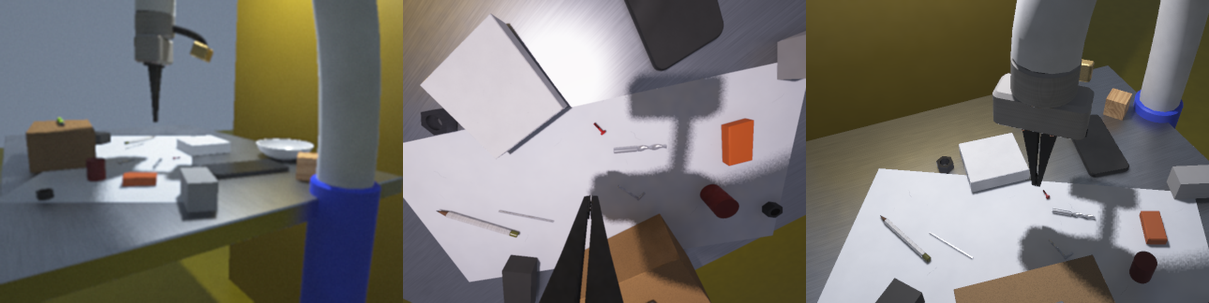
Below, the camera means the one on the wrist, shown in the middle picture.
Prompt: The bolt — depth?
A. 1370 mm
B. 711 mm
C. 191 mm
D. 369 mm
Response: C.

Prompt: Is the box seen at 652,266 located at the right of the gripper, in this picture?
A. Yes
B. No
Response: A.

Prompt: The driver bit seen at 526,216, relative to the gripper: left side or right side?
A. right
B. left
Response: B.

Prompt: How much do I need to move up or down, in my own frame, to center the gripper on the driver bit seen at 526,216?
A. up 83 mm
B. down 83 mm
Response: B.

